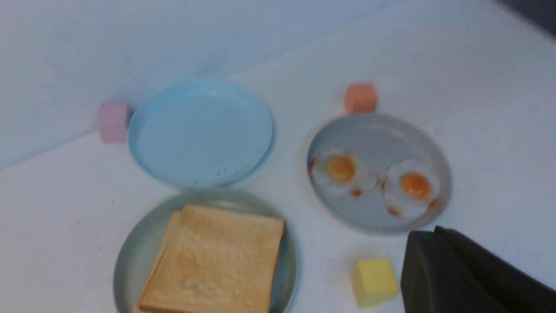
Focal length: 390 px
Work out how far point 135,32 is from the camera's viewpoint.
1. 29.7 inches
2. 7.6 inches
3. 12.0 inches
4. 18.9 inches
4
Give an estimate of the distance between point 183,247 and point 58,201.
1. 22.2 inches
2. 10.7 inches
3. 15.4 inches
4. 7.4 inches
4
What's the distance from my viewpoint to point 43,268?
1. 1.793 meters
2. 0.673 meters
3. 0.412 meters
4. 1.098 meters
3
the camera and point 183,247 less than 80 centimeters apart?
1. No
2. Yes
2
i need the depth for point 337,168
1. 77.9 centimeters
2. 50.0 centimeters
2
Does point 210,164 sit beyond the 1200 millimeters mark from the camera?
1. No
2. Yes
1
